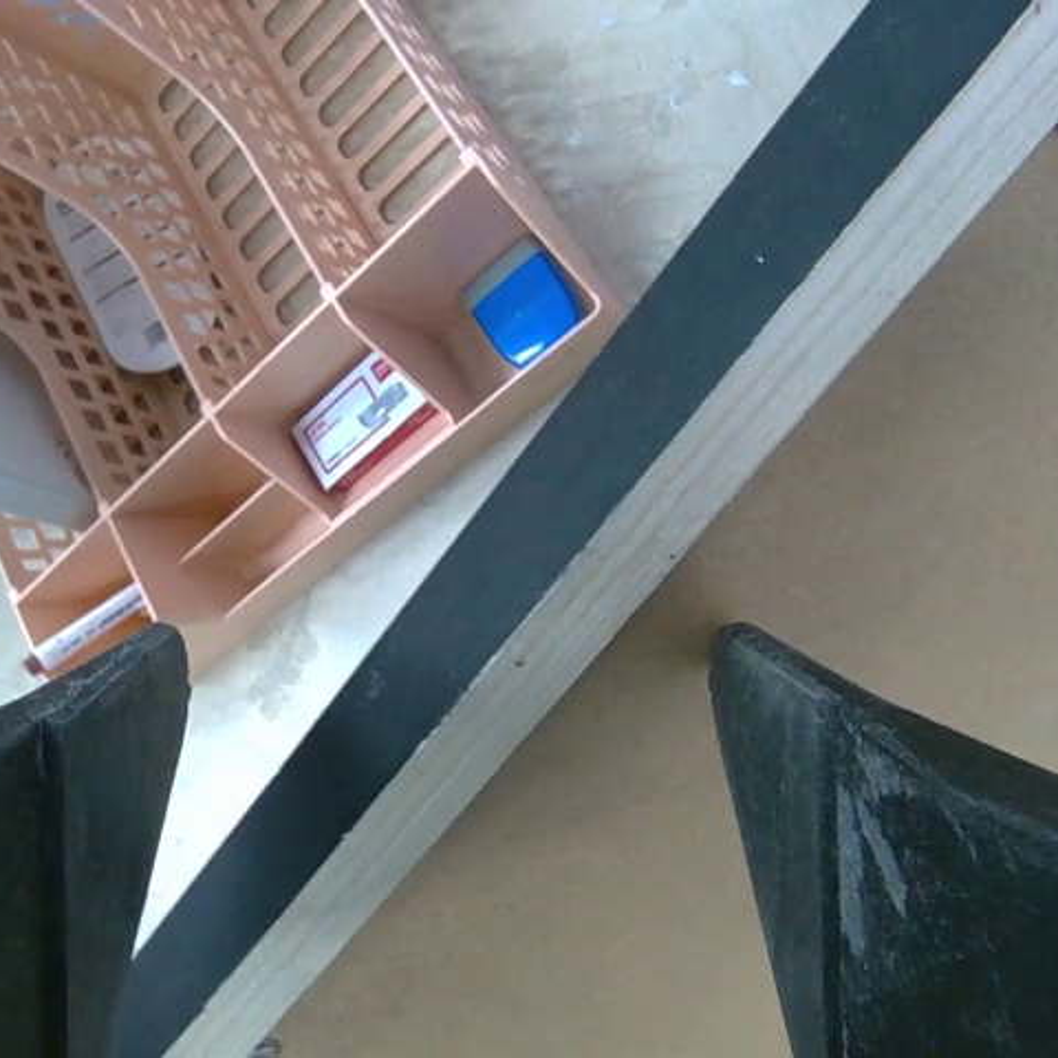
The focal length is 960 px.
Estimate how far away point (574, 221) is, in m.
0.443
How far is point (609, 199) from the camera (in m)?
0.435
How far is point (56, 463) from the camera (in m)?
0.459
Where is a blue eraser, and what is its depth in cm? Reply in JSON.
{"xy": [525, 305], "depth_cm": 42.9}
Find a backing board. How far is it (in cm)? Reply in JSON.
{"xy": [1006, 486], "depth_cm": 15.6}
